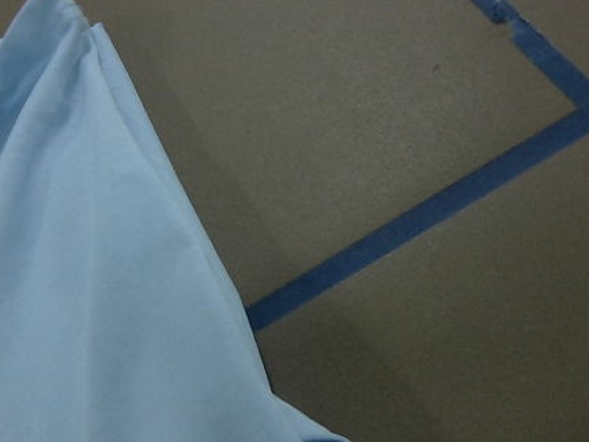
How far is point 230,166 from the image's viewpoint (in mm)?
255

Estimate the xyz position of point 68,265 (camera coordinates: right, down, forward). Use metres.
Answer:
(-0.091, 0.018, 0.253)

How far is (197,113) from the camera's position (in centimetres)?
27.2

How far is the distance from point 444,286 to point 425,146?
0.055 meters

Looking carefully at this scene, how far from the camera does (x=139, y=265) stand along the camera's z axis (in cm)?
23.9

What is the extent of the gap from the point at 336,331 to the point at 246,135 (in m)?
0.093

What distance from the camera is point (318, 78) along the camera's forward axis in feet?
0.859

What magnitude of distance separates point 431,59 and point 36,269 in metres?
0.182

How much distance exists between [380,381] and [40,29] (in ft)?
0.749

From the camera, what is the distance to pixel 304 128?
25.3cm

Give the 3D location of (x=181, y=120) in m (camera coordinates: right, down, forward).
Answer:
(-0.049, -0.044, 0.273)

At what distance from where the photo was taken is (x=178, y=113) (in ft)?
0.902

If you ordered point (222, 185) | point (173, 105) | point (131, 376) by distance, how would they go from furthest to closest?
point (173, 105)
point (222, 185)
point (131, 376)

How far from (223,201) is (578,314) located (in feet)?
0.435

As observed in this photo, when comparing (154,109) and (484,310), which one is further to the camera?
(154,109)

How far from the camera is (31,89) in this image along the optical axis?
0.295 m

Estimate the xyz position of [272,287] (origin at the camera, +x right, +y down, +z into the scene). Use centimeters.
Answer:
(-0.8, 2.4, 22.7)

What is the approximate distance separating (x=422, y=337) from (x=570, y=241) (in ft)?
0.188

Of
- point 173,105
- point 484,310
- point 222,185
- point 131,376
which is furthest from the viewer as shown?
point 173,105

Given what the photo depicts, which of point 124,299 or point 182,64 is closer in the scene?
point 124,299

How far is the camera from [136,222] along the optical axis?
0.809 ft

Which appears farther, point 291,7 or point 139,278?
point 291,7

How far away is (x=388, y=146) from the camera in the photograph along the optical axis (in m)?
0.239
